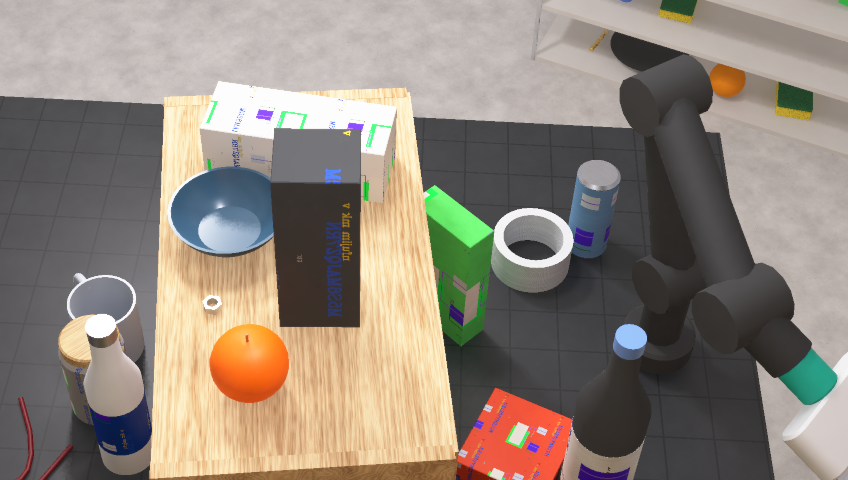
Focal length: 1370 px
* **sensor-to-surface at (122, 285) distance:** 160 cm
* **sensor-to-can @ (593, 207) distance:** 169 cm
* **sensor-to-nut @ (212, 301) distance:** 130 cm
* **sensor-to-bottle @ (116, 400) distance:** 142 cm
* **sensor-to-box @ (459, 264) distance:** 156 cm
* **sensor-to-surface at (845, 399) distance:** 132 cm
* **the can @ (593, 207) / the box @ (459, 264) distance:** 22 cm
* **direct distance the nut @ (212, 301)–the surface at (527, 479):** 43 cm
